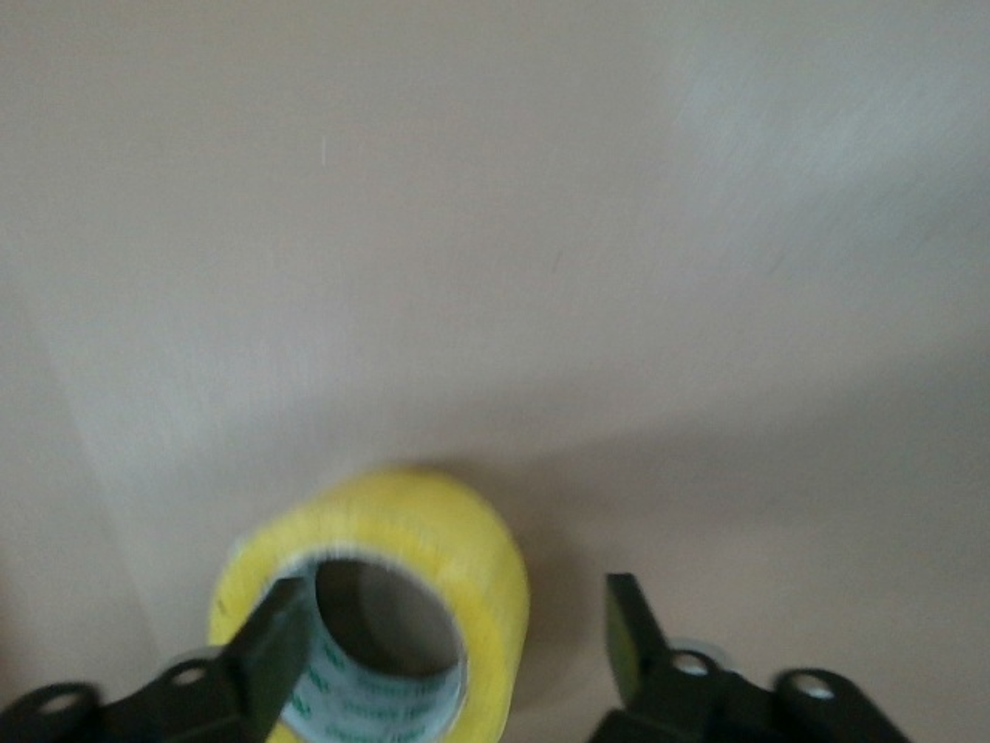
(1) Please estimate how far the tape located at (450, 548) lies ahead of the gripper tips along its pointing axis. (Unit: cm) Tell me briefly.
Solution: Roughly 2 cm ahead of the tips.
